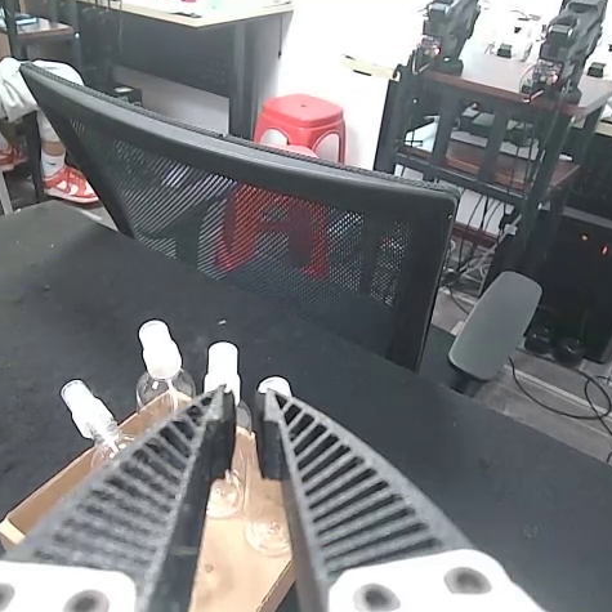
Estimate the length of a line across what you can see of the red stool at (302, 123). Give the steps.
Actual size ≈ 28.2 cm
Endpoints: (260, 113), (344, 133)
Size in the image = √((344 − 260)² + (133 − 113)²) = 86 px
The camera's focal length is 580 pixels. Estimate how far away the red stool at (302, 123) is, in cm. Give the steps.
Depth = focal length × actual size ÷ size in the image = 580 × 28.2 ÷ 86 = 190.2 cm
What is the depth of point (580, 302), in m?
1.434
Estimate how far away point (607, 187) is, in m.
1.386
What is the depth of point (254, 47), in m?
2.012
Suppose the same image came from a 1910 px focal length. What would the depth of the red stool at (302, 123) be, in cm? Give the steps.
Depth = focal length × actual size ÷ size in the image = 1910 × 28.2 ÷ 86 = 626.3 cm
